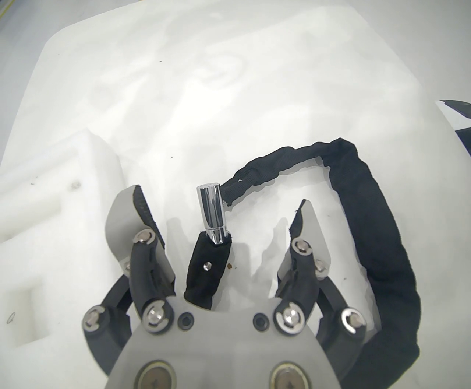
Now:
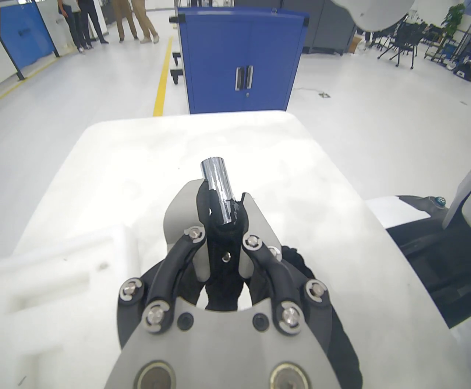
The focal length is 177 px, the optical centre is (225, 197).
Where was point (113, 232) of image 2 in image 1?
[79, 144]
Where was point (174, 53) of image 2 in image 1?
out of view
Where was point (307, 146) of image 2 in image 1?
[341, 14]
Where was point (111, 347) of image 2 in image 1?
[93, 273]
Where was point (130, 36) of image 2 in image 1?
out of view
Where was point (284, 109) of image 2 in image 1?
out of view
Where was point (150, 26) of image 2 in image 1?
out of view
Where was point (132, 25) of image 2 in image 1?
out of view
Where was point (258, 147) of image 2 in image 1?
[270, 20]
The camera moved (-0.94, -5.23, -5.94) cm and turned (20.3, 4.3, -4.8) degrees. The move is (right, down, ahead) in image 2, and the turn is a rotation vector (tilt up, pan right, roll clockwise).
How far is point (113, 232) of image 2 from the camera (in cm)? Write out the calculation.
In image 1: (79, 144)
Lens distortion: too large to triangulate
Depth ~ 23.0 cm
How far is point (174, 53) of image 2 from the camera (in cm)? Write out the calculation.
In image 1: out of view, so can't triangulate
Depth ~ 280.0 cm
